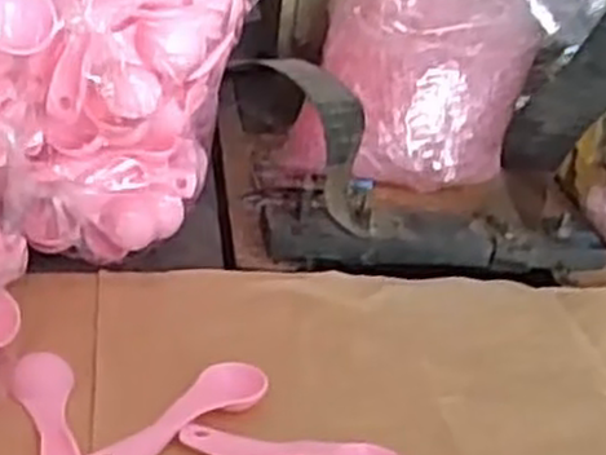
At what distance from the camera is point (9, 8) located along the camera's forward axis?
42.8 centimetres

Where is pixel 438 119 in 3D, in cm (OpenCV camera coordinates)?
(10.1, -8.1, 74.9)

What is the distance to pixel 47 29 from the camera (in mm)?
438

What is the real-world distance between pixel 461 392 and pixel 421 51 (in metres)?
0.303

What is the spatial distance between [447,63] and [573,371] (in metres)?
0.267

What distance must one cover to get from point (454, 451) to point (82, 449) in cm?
19.1

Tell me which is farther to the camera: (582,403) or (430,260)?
(430,260)

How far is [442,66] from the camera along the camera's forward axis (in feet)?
2.433

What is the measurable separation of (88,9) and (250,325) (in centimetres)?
20.0

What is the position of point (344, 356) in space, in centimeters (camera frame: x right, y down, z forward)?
(2.3, 7.4, 55.7)

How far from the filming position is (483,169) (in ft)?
2.546

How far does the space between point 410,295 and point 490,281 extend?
2.56 inches

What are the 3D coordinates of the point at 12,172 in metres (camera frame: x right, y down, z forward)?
(-0.155, -0.029, 0.508)

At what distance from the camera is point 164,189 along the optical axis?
63.6 cm

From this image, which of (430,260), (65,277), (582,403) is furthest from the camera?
(430,260)

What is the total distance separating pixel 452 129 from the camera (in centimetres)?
75.6

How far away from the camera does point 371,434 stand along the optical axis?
50.8cm

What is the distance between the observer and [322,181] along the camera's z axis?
26.05 inches

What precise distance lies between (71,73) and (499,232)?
1.054 ft

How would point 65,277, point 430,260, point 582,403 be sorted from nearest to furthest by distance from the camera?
point 582,403, point 65,277, point 430,260

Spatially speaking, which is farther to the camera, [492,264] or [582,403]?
[492,264]

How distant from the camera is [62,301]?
0.585m
